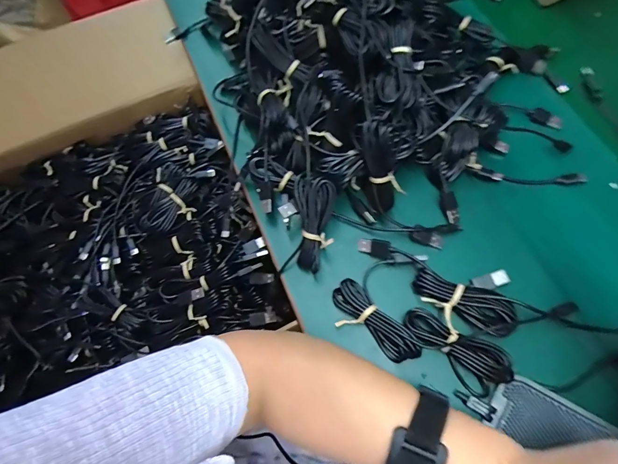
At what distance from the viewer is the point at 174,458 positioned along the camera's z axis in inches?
8.59

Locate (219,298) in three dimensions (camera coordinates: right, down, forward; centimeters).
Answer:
(-10.2, 7.5, 41.2)

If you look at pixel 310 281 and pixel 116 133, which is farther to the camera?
pixel 116 133

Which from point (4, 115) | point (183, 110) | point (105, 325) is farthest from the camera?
point (4, 115)

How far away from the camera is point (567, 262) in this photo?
37.9 centimetres

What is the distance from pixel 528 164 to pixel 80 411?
1.381ft

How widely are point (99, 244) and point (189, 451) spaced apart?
324mm

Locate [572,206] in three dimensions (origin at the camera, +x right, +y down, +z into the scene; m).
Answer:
(0.262, -0.026, 0.362)

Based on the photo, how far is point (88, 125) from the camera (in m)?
0.514

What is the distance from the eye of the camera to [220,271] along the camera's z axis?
423mm

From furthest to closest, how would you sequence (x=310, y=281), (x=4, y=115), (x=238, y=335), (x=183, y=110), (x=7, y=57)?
1. (x=4, y=115)
2. (x=7, y=57)
3. (x=183, y=110)
4. (x=310, y=281)
5. (x=238, y=335)

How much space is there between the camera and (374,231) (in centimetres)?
35.7

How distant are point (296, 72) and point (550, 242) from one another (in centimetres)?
31.7

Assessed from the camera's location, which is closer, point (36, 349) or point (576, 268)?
point (576, 268)

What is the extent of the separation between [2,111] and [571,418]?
107.0cm

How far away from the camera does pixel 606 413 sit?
0.286 m

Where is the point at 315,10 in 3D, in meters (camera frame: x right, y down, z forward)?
(0.006, -0.226, 0.371)

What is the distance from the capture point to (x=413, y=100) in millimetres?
338

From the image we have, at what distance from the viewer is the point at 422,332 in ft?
1.009

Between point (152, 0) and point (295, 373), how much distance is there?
2.068 feet

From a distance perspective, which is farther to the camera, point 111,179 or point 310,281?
point 111,179

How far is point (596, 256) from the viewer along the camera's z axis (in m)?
0.370

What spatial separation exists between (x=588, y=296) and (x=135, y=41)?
0.837m
